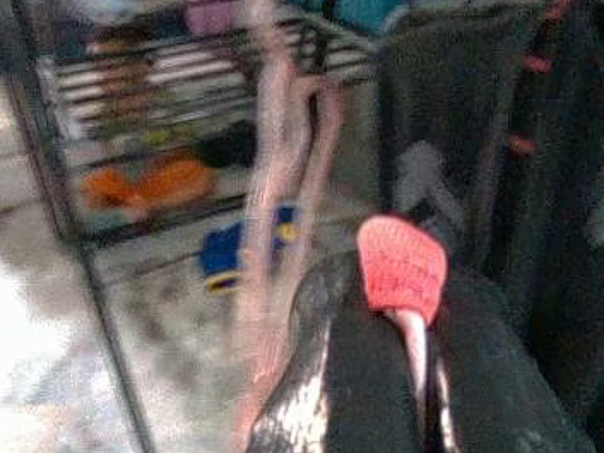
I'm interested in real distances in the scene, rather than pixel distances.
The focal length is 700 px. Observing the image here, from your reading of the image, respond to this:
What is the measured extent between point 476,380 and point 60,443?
47.05 inches

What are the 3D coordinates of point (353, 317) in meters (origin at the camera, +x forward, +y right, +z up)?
(0.072, 0.005, -0.009)

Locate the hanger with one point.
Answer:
[396,272]

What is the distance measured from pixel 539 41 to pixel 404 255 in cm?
44.7

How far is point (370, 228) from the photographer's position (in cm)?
8.2

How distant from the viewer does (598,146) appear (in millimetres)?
460

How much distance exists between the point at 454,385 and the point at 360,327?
11mm

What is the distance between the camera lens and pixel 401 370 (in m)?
0.068

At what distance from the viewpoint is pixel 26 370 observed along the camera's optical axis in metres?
1.288

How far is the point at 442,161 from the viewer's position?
1.865 feet

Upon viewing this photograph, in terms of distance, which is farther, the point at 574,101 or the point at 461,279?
the point at 574,101

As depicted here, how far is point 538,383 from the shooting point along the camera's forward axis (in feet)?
0.228

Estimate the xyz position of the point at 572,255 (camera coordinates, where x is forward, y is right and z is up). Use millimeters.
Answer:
(485, 193, -21)

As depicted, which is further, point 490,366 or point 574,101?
point 574,101

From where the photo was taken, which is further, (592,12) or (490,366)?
(592,12)

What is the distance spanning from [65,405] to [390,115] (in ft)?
2.846

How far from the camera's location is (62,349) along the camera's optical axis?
1332 millimetres

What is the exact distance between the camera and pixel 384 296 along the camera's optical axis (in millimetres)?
74
